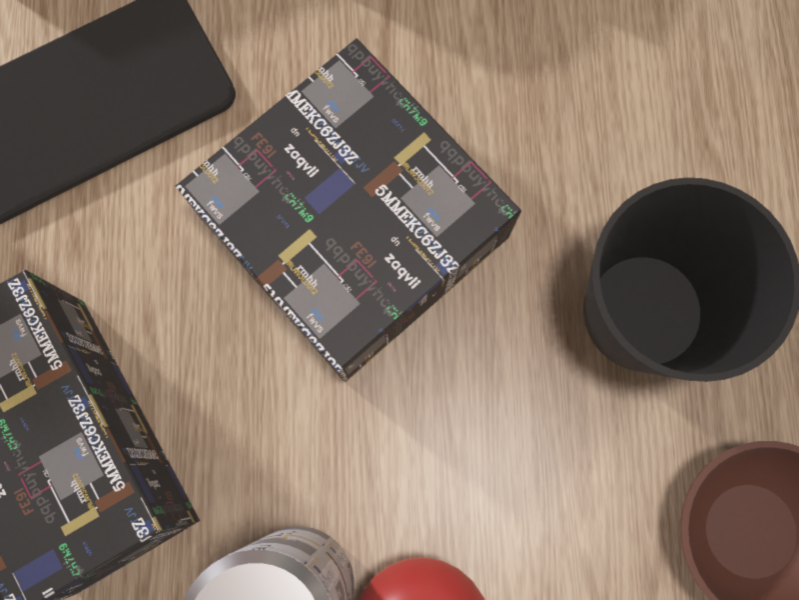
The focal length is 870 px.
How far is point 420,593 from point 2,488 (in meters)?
0.176

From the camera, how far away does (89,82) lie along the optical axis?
17.84 inches

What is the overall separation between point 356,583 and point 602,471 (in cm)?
13.1

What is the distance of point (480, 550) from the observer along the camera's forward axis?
1.364 ft

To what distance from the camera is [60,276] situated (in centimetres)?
44.1

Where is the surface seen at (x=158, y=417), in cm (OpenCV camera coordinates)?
(-11.9, 5.8, 42.8)

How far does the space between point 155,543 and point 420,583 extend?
12.3 cm

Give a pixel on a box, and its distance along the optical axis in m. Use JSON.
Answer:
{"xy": [351, 207], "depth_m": 0.397}

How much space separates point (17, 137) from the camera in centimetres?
44.7

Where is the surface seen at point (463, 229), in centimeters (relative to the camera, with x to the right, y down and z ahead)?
(2.9, -3.2, 39.5)

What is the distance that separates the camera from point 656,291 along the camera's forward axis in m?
0.437

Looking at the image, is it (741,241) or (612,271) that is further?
(612,271)

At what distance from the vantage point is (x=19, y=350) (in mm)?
361

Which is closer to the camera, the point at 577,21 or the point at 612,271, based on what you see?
the point at 612,271

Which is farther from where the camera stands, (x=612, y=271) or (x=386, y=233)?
(x=612, y=271)

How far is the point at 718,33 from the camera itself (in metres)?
0.469

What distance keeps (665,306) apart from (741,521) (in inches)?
4.29

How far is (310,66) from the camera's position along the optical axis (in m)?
0.464
